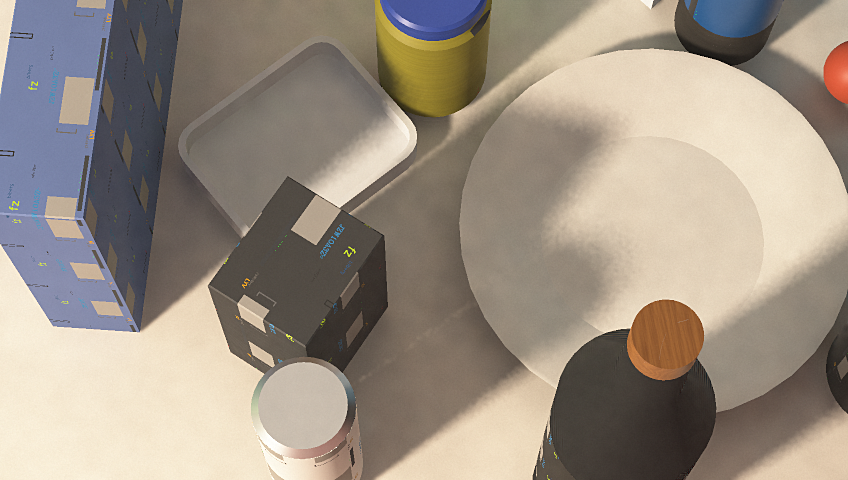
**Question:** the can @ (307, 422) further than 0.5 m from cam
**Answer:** Yes.

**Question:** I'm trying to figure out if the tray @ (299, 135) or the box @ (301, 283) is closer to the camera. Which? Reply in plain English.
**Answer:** Going with the box.

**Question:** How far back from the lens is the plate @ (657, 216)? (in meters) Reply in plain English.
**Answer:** The depth is 1.076 m.

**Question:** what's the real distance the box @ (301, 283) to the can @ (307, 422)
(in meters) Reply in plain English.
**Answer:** My estimate is 0.078 m.

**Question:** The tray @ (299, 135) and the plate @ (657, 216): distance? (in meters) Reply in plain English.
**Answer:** approx 0.222 m

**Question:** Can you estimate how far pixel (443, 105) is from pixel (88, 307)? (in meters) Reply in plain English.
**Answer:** approx 0.243 m

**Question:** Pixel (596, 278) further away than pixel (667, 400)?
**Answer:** Yes.

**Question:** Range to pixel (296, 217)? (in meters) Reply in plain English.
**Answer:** Approximately 0.947 m.

